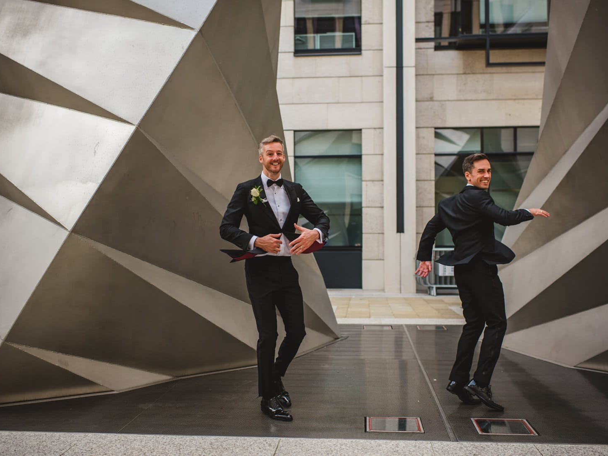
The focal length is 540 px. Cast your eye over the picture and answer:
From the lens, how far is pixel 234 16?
19.3 feet

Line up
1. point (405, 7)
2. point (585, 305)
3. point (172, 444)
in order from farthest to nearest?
point (405, 7) > point (585, 305) > point (172, 444)

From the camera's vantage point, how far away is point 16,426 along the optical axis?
13.2 ft

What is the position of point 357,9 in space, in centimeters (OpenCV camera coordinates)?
(162, -656, 1634)

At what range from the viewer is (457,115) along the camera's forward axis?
52.6 ft

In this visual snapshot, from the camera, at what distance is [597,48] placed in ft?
20.9

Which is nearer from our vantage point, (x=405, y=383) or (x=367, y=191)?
(x=405, y=383)

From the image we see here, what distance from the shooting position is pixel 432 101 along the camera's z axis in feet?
52.9

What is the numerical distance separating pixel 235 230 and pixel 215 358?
2.08 m

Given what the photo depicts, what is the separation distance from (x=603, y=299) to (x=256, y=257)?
12.7 ft

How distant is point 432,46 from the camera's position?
16.1m

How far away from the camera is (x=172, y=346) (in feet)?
17.5

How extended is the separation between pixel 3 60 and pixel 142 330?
2.85m

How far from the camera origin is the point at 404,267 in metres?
15.5

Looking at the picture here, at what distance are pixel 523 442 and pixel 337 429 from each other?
127 centimetres

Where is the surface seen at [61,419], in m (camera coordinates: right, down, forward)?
(-1.88, 1.48, 4.18)

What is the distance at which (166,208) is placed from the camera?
17.5 ft

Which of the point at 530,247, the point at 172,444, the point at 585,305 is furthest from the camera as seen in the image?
the point at 530,247

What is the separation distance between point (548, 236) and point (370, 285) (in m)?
9.24

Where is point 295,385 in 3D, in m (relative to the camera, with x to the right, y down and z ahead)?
(-0.09, 1.54, 5.29)

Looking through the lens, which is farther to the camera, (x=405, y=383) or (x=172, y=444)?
(x=405, y=383)

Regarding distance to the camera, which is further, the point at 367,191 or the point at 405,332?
the point at 367,191

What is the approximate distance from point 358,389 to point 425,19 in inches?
545
